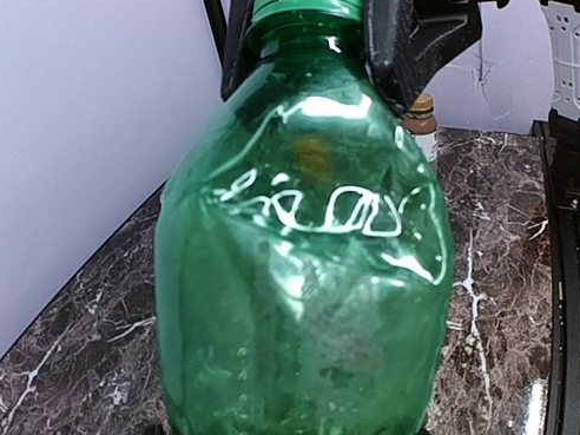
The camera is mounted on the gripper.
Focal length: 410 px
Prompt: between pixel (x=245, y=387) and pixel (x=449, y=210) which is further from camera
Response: pixel (x=449, y=210)

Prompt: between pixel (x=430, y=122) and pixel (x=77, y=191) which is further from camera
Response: pixel (x=77, y=191)

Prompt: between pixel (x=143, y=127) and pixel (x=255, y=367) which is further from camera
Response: pixel (x=143, y=127)

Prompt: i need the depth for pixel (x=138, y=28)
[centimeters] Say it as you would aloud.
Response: seventy-two centimetres

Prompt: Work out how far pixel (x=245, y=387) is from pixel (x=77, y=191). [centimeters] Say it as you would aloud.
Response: seventy centimetres

